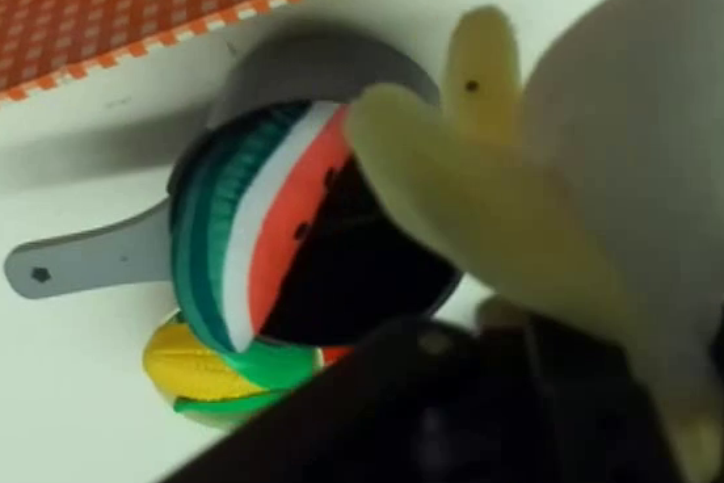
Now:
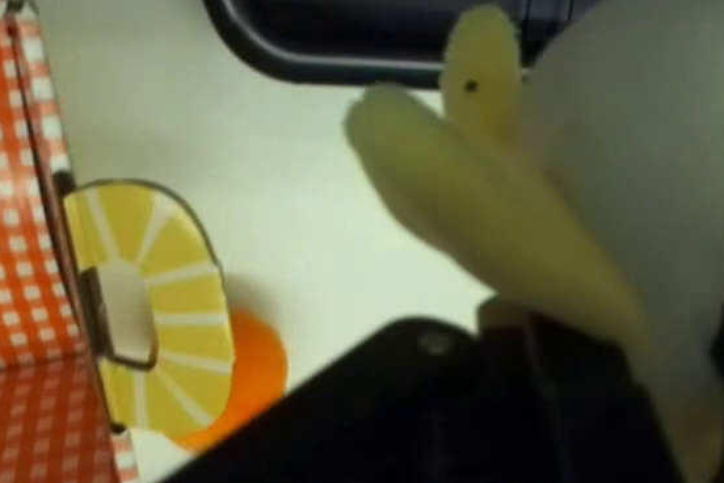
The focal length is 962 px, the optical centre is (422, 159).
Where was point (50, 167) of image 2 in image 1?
out of view
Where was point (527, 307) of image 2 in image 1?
on the gripper
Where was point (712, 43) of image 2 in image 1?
moved
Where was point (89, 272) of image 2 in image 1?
out of view
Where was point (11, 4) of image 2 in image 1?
out of view
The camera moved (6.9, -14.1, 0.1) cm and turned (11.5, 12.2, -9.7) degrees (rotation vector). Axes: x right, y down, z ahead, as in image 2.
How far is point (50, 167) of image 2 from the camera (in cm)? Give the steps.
Same point in image 1: out of view, so can't triangulate
Estimated depth ≈ 26.0 cm
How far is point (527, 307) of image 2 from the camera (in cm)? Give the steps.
Same point in image 1: it moves with the camera, so can't triangulate
Estimated depth ≈ 13.1 cm
